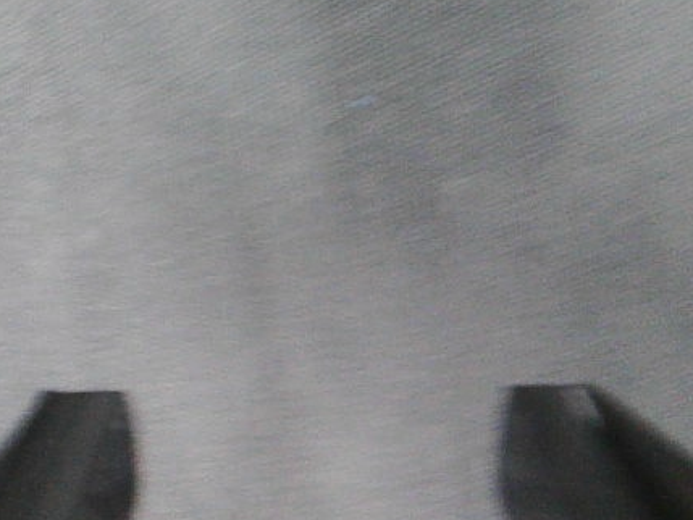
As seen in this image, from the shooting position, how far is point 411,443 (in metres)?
0.20

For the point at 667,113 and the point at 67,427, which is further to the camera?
the point at 667,113

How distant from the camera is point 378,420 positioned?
19.9 centimetres

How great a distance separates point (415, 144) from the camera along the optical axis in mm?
191

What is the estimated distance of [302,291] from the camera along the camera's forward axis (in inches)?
7.73

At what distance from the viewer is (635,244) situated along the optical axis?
190 mm

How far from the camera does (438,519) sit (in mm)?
204

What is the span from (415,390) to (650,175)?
2.92 inches

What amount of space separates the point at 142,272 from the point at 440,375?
7.8cm

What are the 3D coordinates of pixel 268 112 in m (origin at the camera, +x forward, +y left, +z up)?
(0.193, 0.019, 0.036)

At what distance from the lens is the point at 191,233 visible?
19.7 centimetres

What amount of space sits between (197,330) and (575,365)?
0.09 m

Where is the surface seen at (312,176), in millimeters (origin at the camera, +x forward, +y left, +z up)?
(194, 8, 20)

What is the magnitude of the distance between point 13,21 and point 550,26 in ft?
0.43

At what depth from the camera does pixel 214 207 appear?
0.20 metres

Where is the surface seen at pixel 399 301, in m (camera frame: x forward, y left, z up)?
(0.195, -0.013, -0.010)

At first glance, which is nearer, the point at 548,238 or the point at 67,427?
the point at 67,427

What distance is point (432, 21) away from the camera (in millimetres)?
188

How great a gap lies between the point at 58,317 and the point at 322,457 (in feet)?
0.25

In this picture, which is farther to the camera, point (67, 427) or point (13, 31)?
point (13, 31)

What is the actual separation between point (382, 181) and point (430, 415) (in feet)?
0.19
